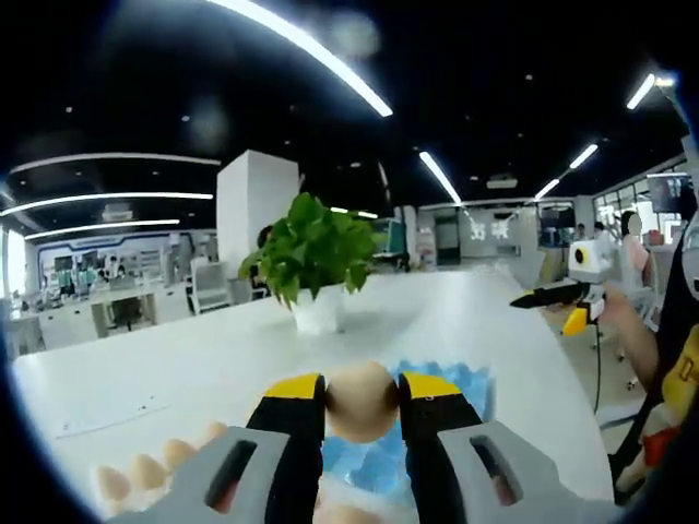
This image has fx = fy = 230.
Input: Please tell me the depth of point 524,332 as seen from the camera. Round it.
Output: ~0.41 metres
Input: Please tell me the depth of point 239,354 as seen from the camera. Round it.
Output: ~0.48 metres
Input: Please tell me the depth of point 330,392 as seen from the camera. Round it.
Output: ~0.10 metres
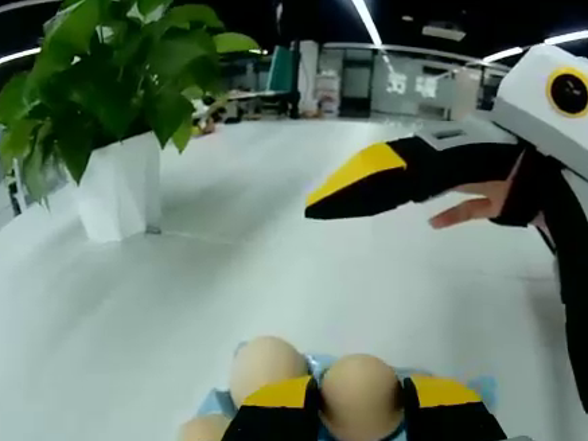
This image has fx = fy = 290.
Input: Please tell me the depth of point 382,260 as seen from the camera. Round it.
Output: ~0.27 metres
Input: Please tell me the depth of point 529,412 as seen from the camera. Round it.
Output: ~0.10 metres
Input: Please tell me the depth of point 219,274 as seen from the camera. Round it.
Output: ~0.27 metres
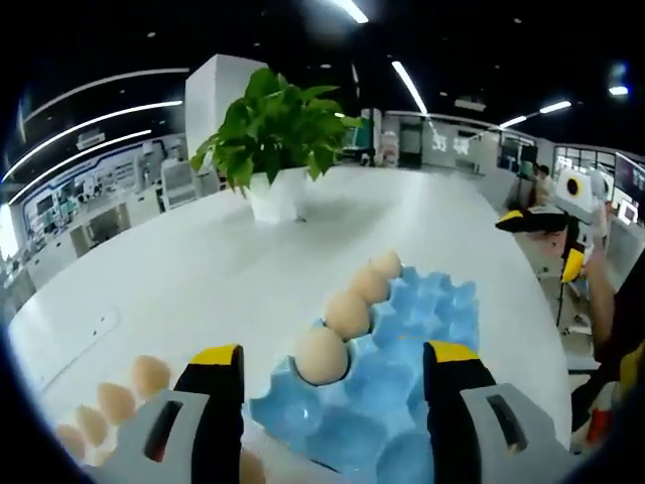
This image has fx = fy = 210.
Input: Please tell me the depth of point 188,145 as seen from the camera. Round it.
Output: ~2.76 metres
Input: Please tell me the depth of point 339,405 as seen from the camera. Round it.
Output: ~0.11 metres
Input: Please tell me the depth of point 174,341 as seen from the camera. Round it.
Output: ~0.18 metres
